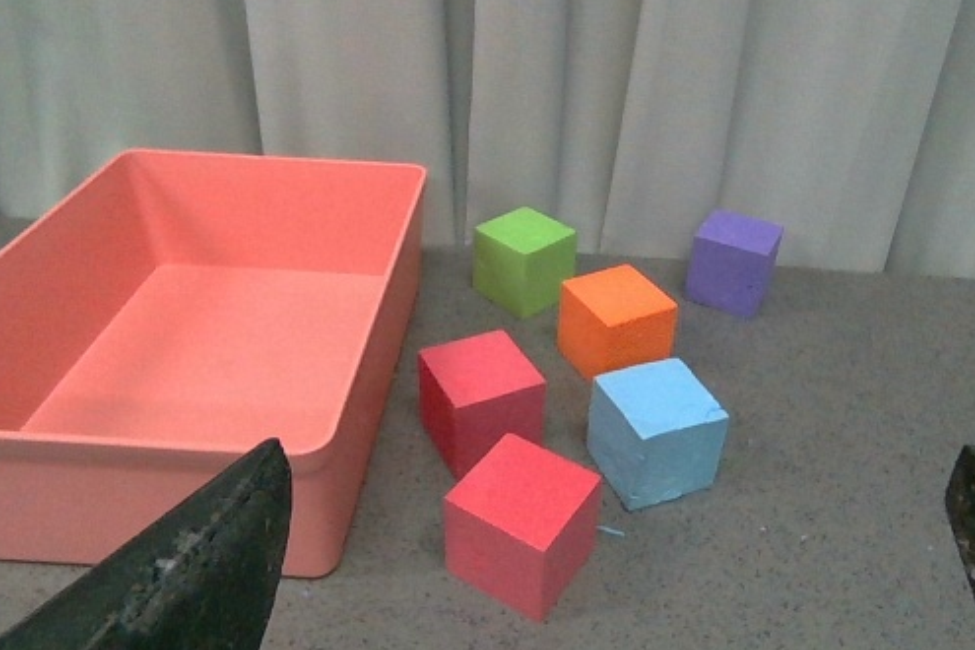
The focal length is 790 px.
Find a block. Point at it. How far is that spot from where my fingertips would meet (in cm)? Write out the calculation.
Where the fingertips would meet: pixel (620, 469), depth ~ 10.2 cm
Block: pixel (522, 513), depth ~ 38.6 cm
Ahead = object depth - fingertip depth = 38.6 - 10.2 = 28.4 cm
Right of the fingertips ~ -1.9 cm
Down from the fingertips ~ 7.3 cm
Straight-line distance = sqrt(ahead**2 + right**2 + down**2) = sqrt(28.4**2 + (-1.9)**2 + 7.3**2) = 29.4 cm
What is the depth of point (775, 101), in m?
0.659
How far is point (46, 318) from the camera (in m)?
0.515
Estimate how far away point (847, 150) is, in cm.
66.8
